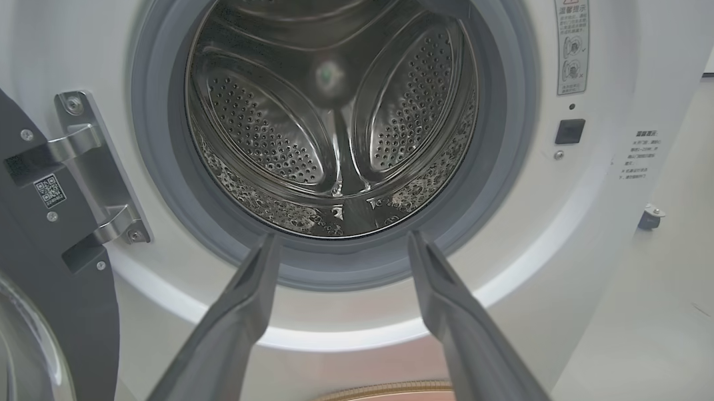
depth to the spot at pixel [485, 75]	268 millimetres.
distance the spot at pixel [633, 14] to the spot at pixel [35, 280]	453 millimetres.
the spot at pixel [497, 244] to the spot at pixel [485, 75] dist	171 millimetres.
